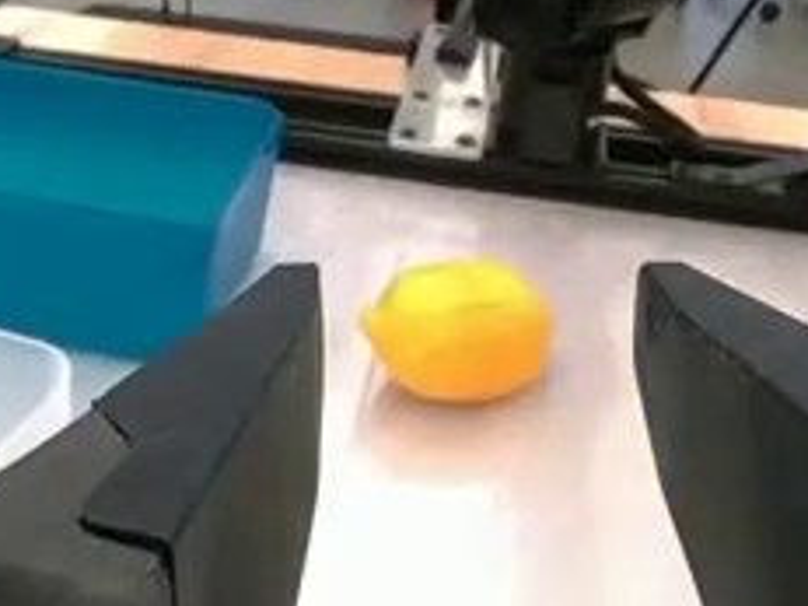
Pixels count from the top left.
**Question:** What's the minimum gripper opening that fits around the yellow fruit at x=459, y=317?
**Answer:** Approximately 7.1 centimeters.

